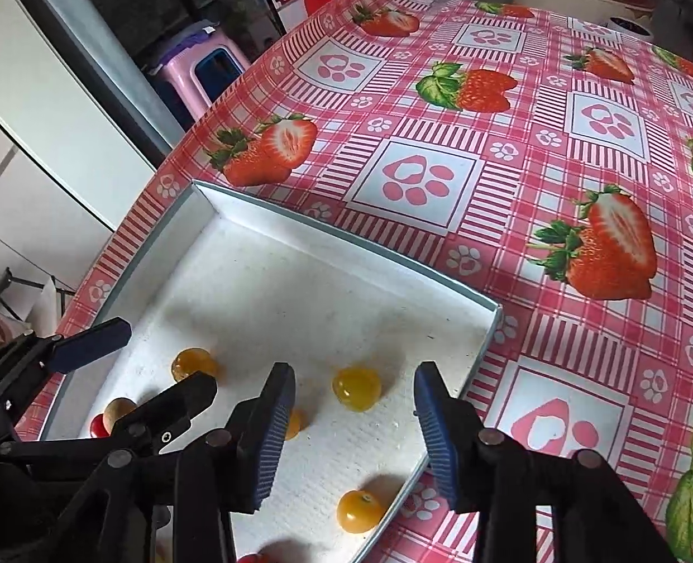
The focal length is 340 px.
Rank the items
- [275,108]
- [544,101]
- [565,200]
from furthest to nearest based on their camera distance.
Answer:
[275,108] → [544,101] → [565,200]

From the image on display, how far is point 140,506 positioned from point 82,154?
3.972 feet

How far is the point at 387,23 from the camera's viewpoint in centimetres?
32.7

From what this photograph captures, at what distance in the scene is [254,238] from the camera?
0.217 metres

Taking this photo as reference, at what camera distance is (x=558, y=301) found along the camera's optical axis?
0.503 ft

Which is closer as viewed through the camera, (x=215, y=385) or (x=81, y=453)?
(x=81, y=453)

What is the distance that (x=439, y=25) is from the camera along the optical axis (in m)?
0.317

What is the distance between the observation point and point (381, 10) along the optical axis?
1.085 ft

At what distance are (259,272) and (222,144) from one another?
0.126 m

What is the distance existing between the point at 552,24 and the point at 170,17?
1547 millimetres

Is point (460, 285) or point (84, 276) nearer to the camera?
point (460, 285)

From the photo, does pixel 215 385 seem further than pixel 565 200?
No

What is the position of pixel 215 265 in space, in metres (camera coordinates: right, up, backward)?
(-0.087, 0.011, -0.216)

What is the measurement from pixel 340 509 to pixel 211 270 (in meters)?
0.163

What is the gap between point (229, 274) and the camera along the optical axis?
0.209 meters

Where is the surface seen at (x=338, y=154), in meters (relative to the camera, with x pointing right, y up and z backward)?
(-0.006, 0.094, -0.242)

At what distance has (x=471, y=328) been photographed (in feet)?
0.504

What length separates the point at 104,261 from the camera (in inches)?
7.86

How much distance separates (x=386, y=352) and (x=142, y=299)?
0.563 ft

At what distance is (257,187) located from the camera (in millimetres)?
248

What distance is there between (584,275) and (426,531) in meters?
0.152

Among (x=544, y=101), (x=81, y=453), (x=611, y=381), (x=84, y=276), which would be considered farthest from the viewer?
(x=84, y=276)

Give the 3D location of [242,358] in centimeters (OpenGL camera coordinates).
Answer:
(-5.8, -4.2, -18.1)
